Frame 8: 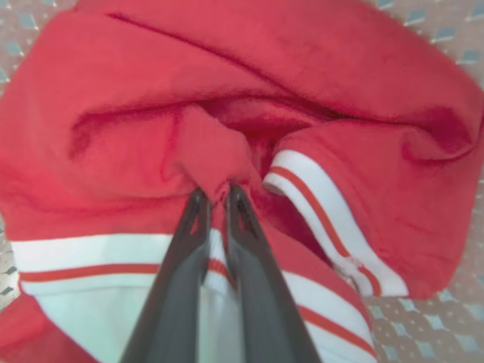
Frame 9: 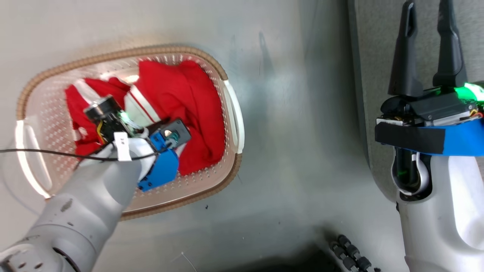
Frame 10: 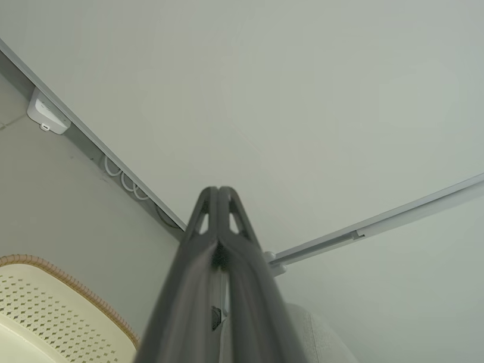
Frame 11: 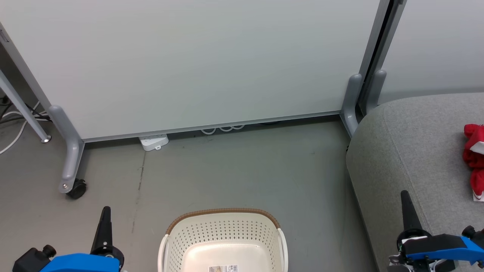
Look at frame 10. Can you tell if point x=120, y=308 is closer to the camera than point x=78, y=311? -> nope
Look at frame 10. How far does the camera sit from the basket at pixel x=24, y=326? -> 43.7 cm
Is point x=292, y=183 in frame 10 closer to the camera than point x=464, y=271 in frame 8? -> nope
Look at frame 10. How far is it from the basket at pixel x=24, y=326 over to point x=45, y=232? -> 18.8 cm
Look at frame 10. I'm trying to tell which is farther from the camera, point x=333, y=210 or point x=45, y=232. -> point x=333, y=210
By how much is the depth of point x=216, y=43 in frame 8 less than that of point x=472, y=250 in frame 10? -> 83.6 cm
